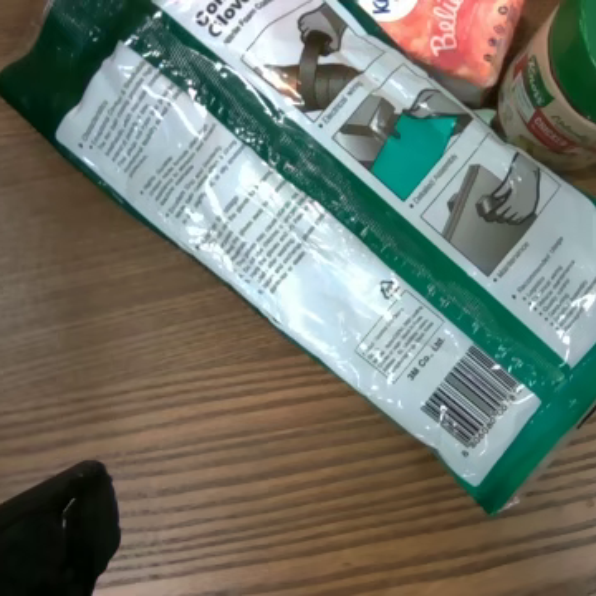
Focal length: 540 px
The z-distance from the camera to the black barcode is 0.231 m.
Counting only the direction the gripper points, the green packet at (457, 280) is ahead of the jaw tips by 0.134 m.
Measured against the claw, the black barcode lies right.
